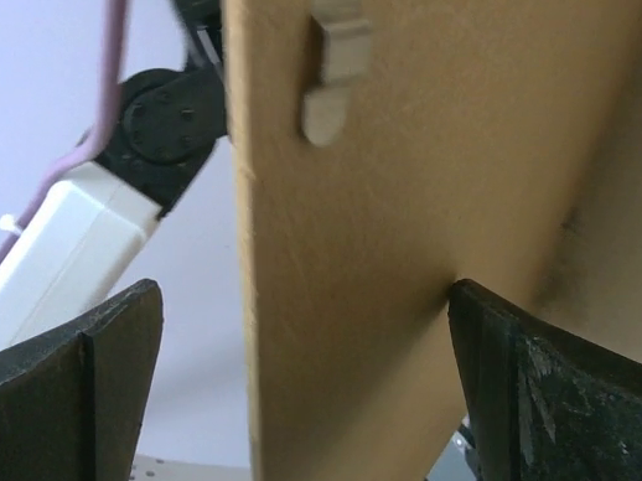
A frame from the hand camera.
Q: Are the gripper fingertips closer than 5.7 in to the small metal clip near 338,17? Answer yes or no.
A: Yes.
